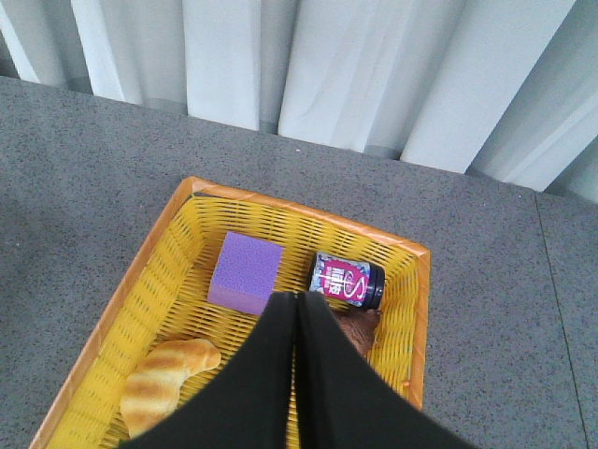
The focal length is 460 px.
**Question:** How long is the jar, measured along its longest visible side in cm? Reply in plain English.
**Answer:** Best guess, 7.9 cm.

**Question:** The jar — how wide is it in reality in cm? Reply in plain English.
**Answer:** Roughly 4.5 cm.

**Question:** Could you check which is nearer to the camera, the croissant or the yellow basket? Reply in plain English.
**Answer:** Looks like the croissant.

